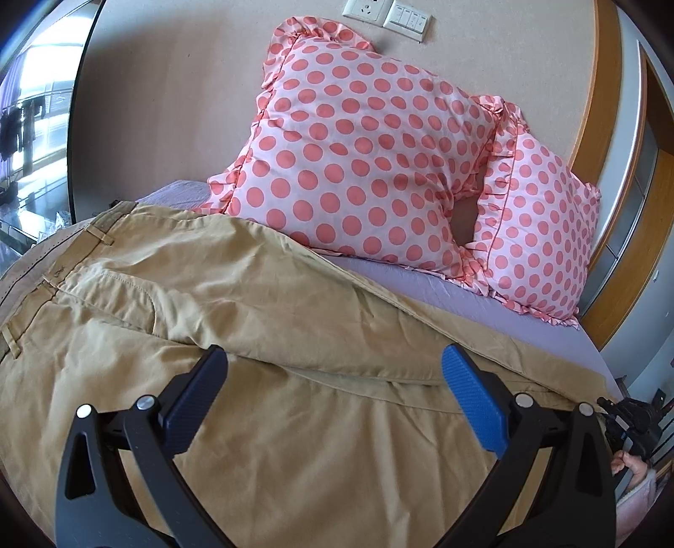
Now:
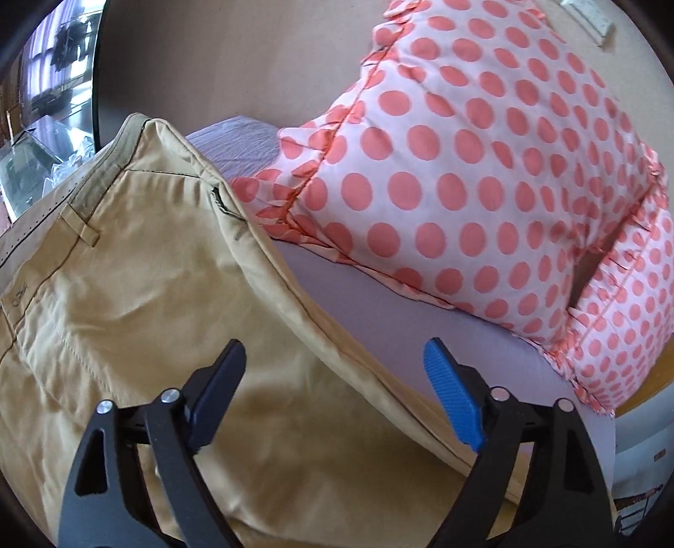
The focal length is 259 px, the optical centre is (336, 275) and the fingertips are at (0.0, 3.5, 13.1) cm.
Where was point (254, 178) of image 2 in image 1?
[199, 207]
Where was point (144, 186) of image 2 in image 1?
[140, 220]
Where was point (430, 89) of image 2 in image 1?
[286, 129]
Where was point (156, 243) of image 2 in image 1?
[151, 241]
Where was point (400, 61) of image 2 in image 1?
[269, 117]
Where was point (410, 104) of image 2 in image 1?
[275, 141]
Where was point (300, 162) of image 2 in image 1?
[223, 194]
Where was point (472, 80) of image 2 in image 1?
[311, 114]
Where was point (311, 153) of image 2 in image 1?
[228, 186]
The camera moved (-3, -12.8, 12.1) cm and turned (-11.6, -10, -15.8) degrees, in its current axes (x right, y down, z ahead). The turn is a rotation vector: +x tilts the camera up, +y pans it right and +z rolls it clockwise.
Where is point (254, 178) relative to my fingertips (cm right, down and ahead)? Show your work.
Match in image 1: (199, 207)
Lens distortion: too large to triangulate
Depth ≈ 22.3 cm
Right of the camera ≈ -7.7 cm
Down from the camera ≈ -9.2 cm
Offset = (right, down, depth) - fingertips = (-7.7, -9.2, 22.3) - (0.0, 3.5, 13.1) = (-7.7, -12.7, 9.2) cm
Between the fingers? no
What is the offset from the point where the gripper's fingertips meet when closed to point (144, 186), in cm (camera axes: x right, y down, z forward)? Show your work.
Match in image 1: (140, 220)
Lens distortion: too large to triangulate
Depth ≈ 16.1 cm
Right of the camera ≈ -15.9 cm
Down from the camera ≈ -7.4 cm
Offset = (right, down, depth) - fingertips = (-15.9, -7.4, 16.1) - (0.0, 3.5, 13.1) = (-15.9, -10.9, 3.0) cm
Between the fingers? no
